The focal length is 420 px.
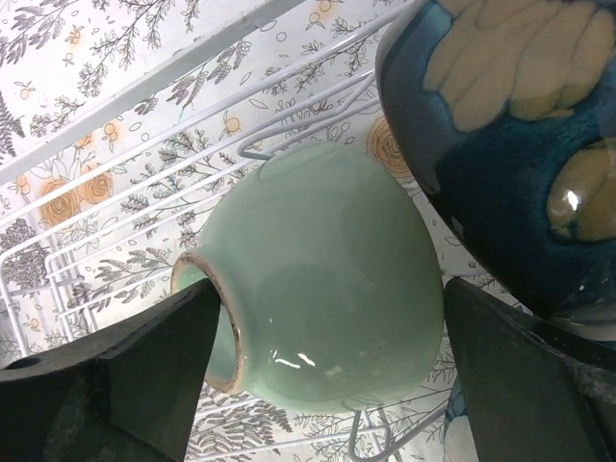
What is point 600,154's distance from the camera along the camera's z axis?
3.06 inches

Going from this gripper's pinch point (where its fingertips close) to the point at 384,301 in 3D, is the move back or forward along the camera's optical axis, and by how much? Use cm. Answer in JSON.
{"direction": "back", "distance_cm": 1.8}

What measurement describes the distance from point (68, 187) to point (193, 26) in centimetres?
13.4

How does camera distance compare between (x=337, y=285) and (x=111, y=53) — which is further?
(x=111, y=53)

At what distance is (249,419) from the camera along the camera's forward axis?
27.8 centimetres

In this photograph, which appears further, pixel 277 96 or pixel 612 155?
pixel 277 96

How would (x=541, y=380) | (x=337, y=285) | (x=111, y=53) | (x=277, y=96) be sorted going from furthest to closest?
(x=111, y=53) → (x=277, y=96) → (x=337, y=285) → (x=541, y=380)

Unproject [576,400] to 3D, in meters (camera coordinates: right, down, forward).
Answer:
(0.044, 0.028, 0.065)

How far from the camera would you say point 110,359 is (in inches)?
3.18

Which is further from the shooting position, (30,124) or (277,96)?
(30,124)

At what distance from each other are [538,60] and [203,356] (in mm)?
120

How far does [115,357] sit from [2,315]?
355 mm

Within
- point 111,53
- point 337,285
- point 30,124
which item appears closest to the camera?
point 337,285

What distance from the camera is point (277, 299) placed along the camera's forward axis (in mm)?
130

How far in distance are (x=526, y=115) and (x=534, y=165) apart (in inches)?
0.40

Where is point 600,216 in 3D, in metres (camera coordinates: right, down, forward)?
(0.059, -0.003, 0.080)

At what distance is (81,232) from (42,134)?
82mm

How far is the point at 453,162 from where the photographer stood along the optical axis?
93 mm

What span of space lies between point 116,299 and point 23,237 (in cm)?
10.3

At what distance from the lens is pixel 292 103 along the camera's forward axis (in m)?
0.25

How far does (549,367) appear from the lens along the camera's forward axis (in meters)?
0.07

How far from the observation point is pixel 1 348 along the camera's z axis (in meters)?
0.36

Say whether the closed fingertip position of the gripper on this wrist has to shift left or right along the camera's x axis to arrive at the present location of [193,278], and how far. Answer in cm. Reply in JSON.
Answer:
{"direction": "left", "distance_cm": 4.8}

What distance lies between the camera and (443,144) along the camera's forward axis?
93 millimetres

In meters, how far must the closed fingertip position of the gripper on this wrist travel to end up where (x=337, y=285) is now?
0.02

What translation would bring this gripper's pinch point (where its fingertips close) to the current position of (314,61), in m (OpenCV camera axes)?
(-0.004, -0.119, 0.095)

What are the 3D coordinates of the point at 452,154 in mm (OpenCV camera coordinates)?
(33, -17, 92)
